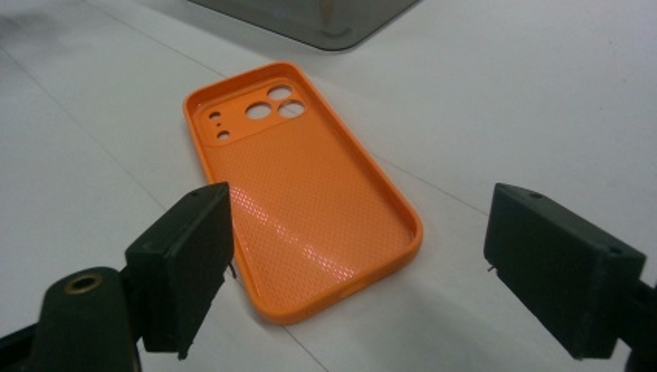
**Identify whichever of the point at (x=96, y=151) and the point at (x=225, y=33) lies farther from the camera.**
point at (x=225, y=33)

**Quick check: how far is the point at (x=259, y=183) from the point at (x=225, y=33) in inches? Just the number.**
7.1

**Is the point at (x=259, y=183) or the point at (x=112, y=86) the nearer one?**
point at (x=259, y=183)

